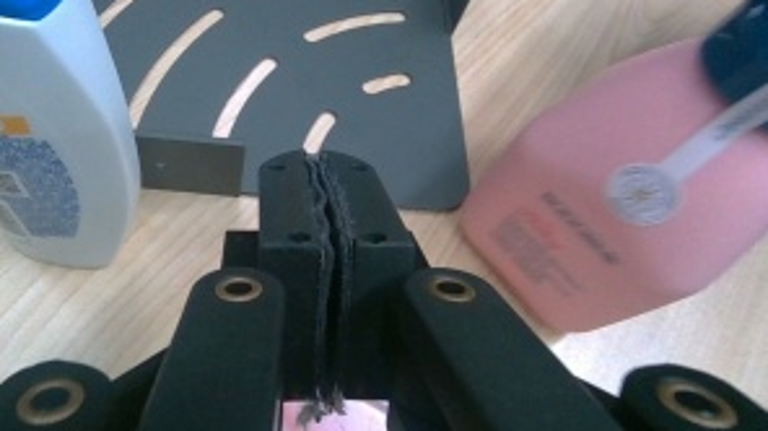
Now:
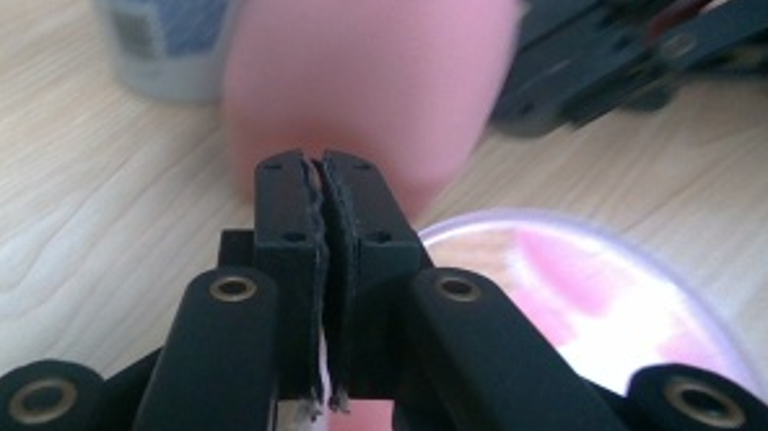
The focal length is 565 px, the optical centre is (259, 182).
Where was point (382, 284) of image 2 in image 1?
on the gripper
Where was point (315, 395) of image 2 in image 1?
on the gripper
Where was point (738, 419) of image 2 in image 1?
on the gripper
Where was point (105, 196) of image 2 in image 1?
out of view
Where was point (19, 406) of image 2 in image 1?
on the gripper
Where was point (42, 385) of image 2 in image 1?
on the gripper
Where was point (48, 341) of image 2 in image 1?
out of view
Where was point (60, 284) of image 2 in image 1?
out of view
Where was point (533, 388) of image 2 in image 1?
on the gripper
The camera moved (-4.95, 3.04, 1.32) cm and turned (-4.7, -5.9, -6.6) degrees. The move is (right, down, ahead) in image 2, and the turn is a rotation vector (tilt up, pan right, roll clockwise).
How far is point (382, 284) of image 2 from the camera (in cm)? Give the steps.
Match in image 1: it moves with the camera, so can't triangulate
Depth by eye ≈ 8.0 cm
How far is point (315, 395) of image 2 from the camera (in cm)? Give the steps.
Match in image 1: it moves with the camera, so can't triangulate
Depth by eye ≈ 8.4 cm
